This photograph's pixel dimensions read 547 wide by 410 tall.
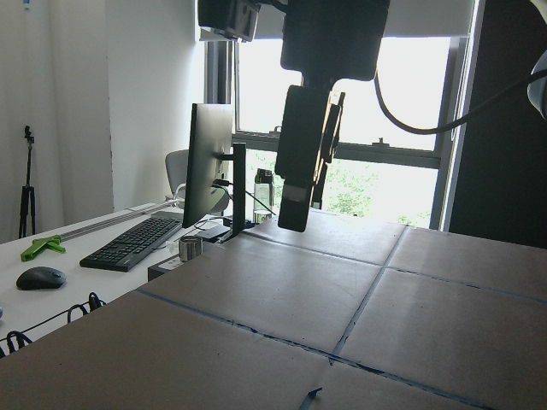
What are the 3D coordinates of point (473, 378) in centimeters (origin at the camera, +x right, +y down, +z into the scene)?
(28.2, 24.3, 56.1)

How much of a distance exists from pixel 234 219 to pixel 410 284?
0.605m

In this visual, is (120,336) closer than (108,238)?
Yes

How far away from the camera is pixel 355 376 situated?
0.554 metres

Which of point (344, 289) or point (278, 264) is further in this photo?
point (278, 264)

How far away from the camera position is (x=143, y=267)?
3.604 ft

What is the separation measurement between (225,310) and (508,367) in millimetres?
456

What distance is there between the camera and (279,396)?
0.506 meters

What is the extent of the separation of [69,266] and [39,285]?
0.447 feet

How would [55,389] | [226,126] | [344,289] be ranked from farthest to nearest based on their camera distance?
[226,126] > [344,289] > [55,389]

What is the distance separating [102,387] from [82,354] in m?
0.085

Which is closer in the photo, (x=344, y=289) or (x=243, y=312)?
(x=243, y=312)

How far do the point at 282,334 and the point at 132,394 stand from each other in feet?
0.801

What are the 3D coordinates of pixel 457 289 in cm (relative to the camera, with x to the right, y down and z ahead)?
(39.2, 17.5, 84.9)

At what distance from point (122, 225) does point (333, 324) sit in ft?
3.326

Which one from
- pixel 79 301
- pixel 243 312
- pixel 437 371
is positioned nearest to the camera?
pixel 437 371

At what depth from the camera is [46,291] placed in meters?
0.935

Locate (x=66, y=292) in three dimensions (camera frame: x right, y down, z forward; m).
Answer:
(-0.490, 0.201, 0.936)

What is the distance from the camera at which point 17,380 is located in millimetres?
505

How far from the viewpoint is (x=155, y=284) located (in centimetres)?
78.8

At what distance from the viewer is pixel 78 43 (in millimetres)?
2170

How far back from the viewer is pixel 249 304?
73.3cm

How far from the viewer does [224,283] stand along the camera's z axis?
2.672ft
